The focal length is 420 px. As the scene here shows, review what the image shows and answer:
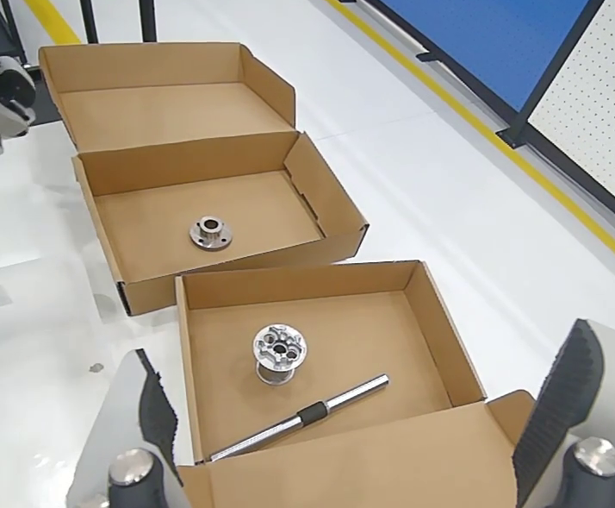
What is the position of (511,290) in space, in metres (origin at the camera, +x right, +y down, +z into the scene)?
(0.598, 0.109, 1.174)

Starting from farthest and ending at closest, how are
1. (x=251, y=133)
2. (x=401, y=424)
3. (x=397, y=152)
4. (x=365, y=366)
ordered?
1. (x=397, y=152)
2. (x=251, y=133)
3. (x=365, y=366)
4. (x=401, y=424)

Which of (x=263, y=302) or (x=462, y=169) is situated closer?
(x=263, y=302)

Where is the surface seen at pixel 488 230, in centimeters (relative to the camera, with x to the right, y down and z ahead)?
(58.4, -7.5, 131.7)

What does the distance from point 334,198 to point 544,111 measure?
1.604 meters

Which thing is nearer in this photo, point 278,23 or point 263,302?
point 263,302

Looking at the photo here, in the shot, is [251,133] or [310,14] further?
[310,14]

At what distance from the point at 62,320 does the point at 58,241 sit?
0.110m

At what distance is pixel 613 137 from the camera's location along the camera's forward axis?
5.121 feet

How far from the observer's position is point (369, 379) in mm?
490

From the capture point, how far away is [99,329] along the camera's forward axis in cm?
48.6

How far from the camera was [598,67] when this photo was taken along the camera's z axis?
155.6 cm

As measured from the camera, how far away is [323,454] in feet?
1.213

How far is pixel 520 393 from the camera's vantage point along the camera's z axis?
401 millimetres

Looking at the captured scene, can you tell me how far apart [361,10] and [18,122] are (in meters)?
2.168

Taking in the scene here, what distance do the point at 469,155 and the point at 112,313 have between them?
1.437m

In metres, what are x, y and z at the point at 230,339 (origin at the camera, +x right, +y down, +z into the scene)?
(-0.091, 0.102, 0.500)

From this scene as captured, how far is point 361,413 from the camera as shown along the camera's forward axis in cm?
46.2

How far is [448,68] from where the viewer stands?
2.045 m

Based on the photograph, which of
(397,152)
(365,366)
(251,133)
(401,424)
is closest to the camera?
(401,424)

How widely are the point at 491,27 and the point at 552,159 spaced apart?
64.6cm

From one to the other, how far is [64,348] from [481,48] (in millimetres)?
2037

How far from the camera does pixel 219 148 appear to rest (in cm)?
65.5
